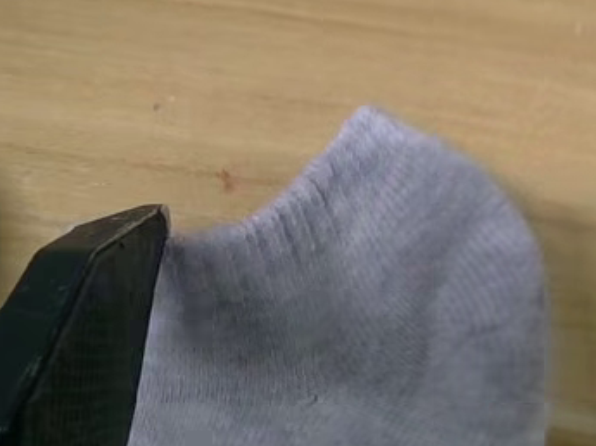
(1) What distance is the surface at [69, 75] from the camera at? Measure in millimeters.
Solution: Looks like 145 millimetres.
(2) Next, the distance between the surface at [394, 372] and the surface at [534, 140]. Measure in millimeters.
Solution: Around 54 millimetres.
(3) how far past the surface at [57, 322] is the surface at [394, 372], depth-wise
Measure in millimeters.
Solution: 44 millimetres farther.
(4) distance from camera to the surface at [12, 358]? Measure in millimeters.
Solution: 64 millimetres from the camera.
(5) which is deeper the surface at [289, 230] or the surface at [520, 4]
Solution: The surface at [520, 4] is further.
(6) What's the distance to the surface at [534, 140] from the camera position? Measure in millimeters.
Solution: Maybe 130 millimetres.
